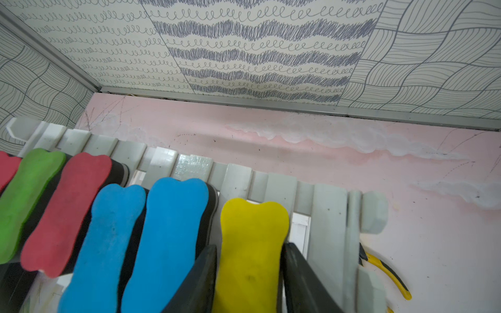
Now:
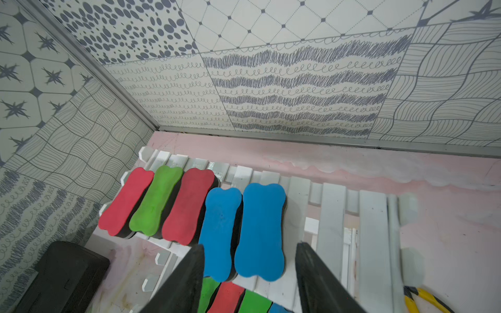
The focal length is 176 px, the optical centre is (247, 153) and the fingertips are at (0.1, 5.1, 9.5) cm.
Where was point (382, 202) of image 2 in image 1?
[342, 200]
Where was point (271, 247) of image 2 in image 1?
[176, 278]
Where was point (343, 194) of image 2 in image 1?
[292, 189]
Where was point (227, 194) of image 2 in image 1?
[126, 196]
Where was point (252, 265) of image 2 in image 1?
[145, 307]
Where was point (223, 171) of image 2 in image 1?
[136, 155]
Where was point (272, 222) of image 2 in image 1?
[185, 237]
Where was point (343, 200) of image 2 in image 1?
[292, 198]
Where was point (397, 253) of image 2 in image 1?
[353, 275]
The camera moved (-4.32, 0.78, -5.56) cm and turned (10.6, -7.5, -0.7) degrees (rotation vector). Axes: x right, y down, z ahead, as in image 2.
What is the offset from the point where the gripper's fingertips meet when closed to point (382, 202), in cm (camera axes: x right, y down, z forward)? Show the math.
In image 1: (342, 200)
Lens distortion: small
Corrected for the turn = (342, 200) rotated by (-10.6, 7.5, 0.7) degrees = (382, 245)
Parallax in y = 245 - 202 = 43 px
Pixels from centre = 245 - 153 = 92 px
Depth = (focal length * move down - pixels from centre * move ahead) / parallax = (176 * 0.78 - 92 * (-5.56)) / 43 = (137.28 - (-511.52)) / 43 = 648.8 / 43 = 15.1 cm
Right of the camera: about 11.6 cm
Down from the camera: about 4.0 cm
From the fingertips = (right, down, depth) - fingertips = (11.6, 4.0, 15.1) - (0.1, 5.1, 9.5) = (11.5, -1.1, 5.6) cm
Would closing now pinch that exact spot? no
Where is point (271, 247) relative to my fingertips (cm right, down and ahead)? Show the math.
In image 1: (176, 278)
Lens distortion: small
Corrected for the turn = (176, 278) rotated by (-10.6, 7.5, 0.7) degrees = (190, 326)
Parallax in x = 190 - 271 = -81 px
Pixels from centre = 190 - 247 = -57 px
Depth = (focal length * move right - pixels from centre * move ahead) / parallax = (176 * (-4.32) - (-57) * (-5.56)) / (-81) = (-760.32 - 316.92) / (-81) = -1077.24 / (-81) = 13.3 cm
Right of the camera: about 1.8 cm
Down from the camera: about 6.7 cm
From the fingertips = (right, down, depth) - fingertips = (1.8, 6.7, 13.3) - (0.1, 5.1, 9.5) = (1.7, 1.6, 3.8) cm
Would closing now pinch that exact spot? no
